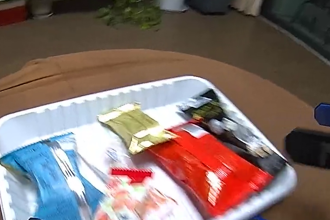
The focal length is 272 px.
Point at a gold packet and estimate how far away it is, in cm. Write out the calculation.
Position in the image: (136, 127)
Endpoints: (121, 139), (148, 114)
Size in pixels = sqrt((148 - 121)^2 + (139 - 114)^2) = 37 px
Real size ≈ 4.1 cm
Depth = focal length * real size / size in pixels = 272 * 4.1 / 37 = 30.1 cm
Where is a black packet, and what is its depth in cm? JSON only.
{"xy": [228, 127], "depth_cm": 28.7}
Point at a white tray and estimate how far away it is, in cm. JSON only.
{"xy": [46, 127], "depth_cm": 29.0}
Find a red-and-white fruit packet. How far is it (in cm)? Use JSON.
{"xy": [127, 211], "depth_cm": 20.9}
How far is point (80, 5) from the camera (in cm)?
181.5
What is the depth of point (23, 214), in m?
0.205
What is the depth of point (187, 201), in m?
0.254
